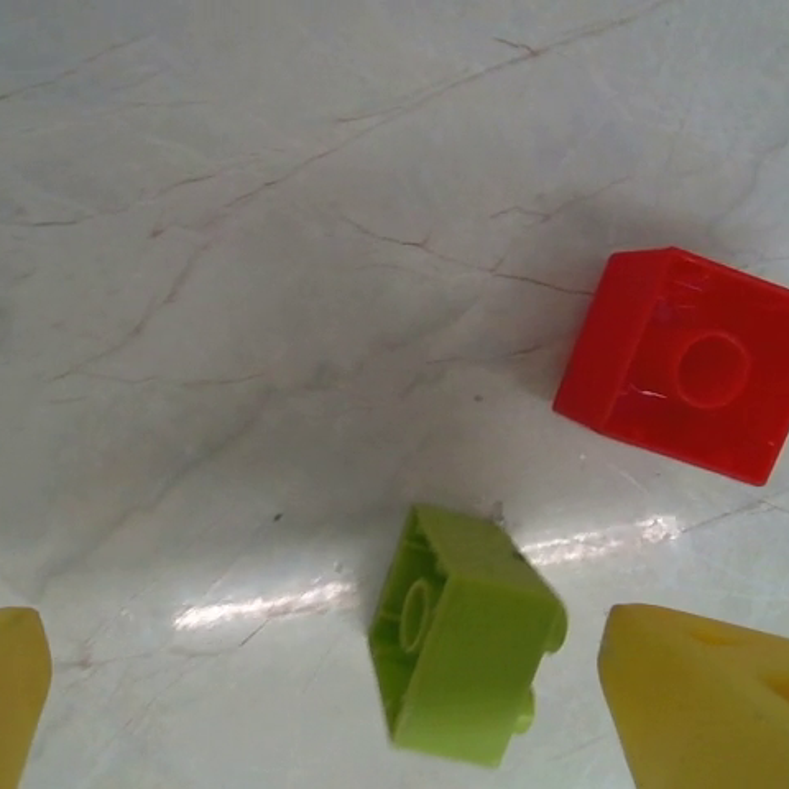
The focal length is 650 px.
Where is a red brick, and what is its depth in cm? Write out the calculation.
Location: (697, 365)
Edge pixels: (662, 454), (730, 269)
Apparent span = √((730 - 662)² + (454 - 269)²) = 197 px
Actual span ≈ 3.1 cm
Depth = focal length · actual span / apparent span = 650 · 3.1 / 197 = 10.2 cm
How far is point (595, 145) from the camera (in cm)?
11.9
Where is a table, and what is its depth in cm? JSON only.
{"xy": [130, 247], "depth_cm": 11.9}
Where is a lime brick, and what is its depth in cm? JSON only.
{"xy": [467, 655], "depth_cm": 10.1}
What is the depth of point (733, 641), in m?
0.076
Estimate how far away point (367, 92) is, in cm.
11.6
